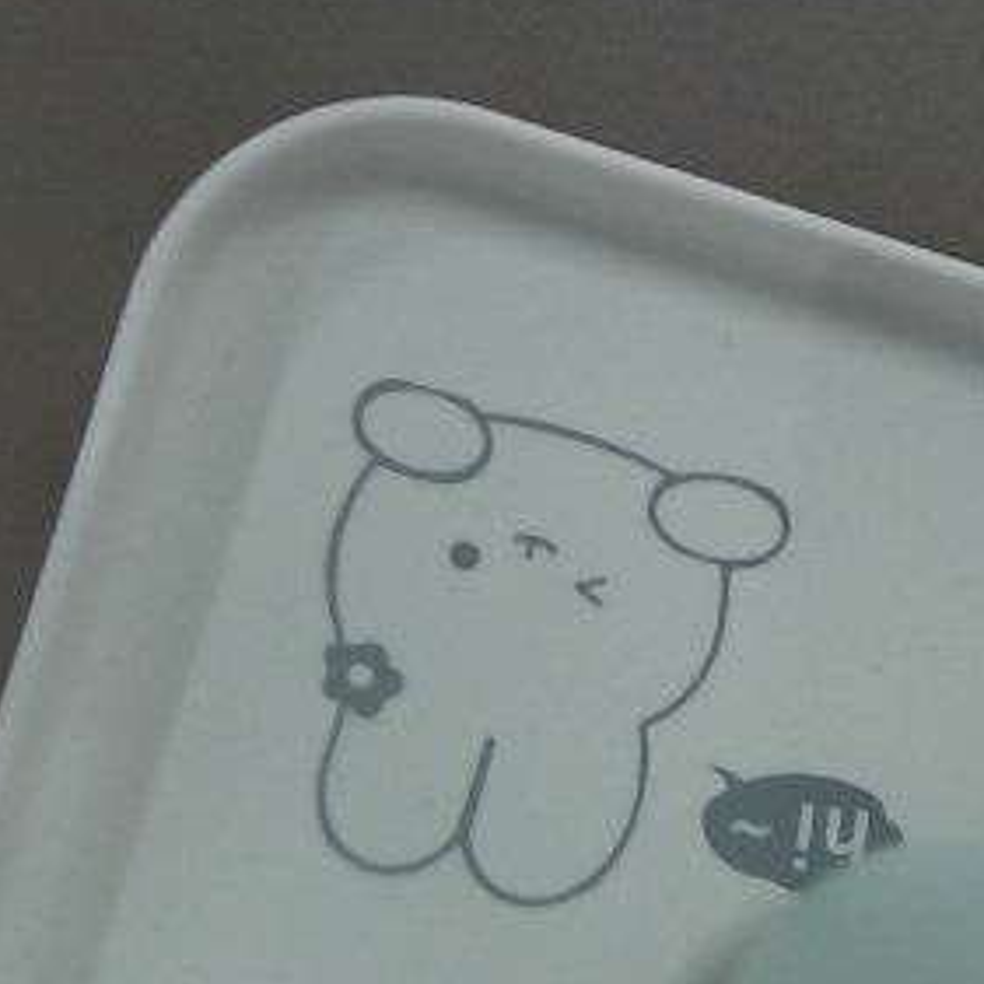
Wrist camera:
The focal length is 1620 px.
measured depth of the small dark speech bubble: 21.2 cm
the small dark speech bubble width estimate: 1.5 cm
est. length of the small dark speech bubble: 2.6 cm
